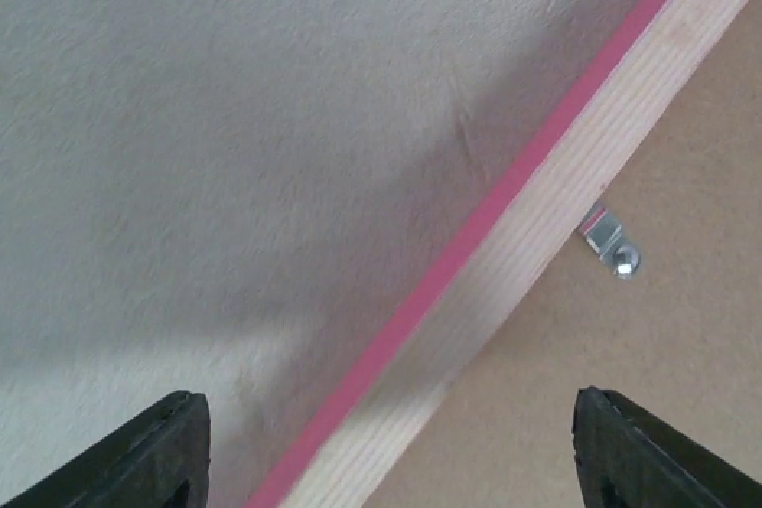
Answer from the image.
Should the hand be moved left or right to match up with the small metal retaining clip @ (601, 228)? right
Report the depth value at the small metal retaining clip @ (601, 228). (Unit: centimetres) Roughly is fine. 13 centimetres
in my own camera frame should I move up or down so I'm pointing straight at the small metal retaining clip @ (601, 228) up
